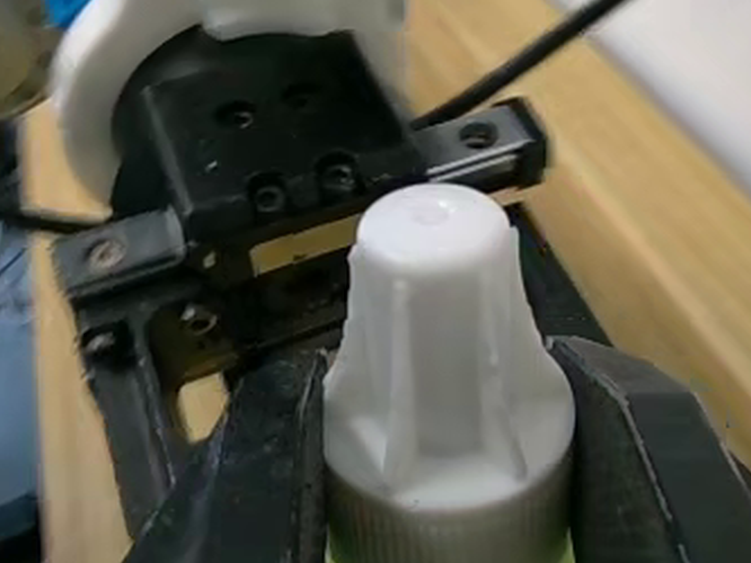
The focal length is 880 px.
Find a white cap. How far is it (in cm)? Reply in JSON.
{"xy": [447, 397], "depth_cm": 8.0}
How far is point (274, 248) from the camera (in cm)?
14.6
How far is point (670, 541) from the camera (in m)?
0.064
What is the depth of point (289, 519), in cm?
6.7
